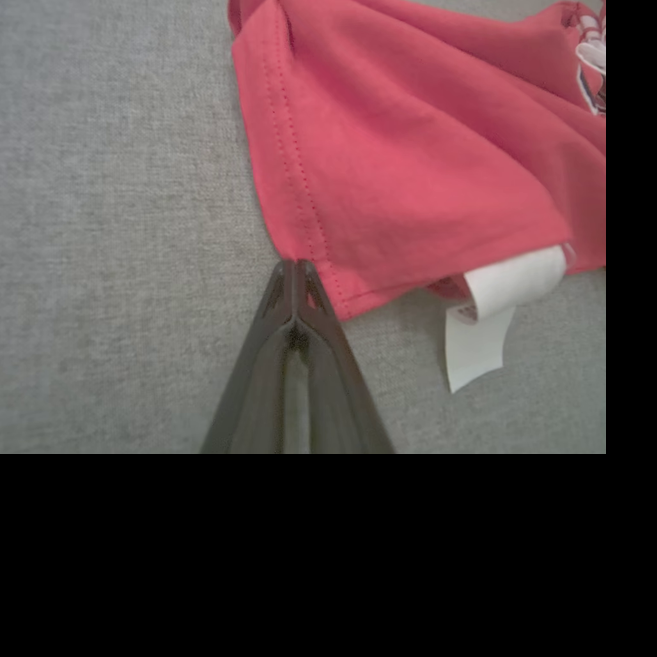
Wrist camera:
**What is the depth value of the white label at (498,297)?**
0.085 m.

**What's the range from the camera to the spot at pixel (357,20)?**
0.103 m.

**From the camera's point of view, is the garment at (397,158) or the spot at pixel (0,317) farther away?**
The garment at (397,158).

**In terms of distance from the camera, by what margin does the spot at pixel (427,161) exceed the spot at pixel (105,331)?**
0.022 m.

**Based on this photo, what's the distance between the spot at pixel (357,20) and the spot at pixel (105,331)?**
0.119 m.

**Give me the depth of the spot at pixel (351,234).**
0.098 m.

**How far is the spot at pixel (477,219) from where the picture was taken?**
0.088 m.

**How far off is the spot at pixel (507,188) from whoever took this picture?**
0.092 m.

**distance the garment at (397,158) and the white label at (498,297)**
0.050 m.

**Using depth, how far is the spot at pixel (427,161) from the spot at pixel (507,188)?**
0.024 m.

